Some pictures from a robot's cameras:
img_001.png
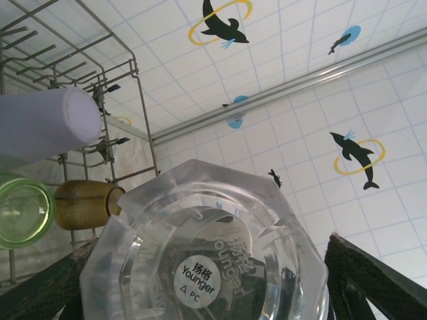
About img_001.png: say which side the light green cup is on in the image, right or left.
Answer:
left
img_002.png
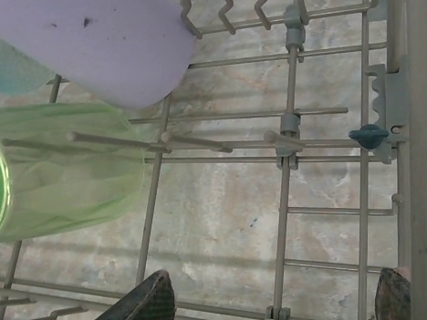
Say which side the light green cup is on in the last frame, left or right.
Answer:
left
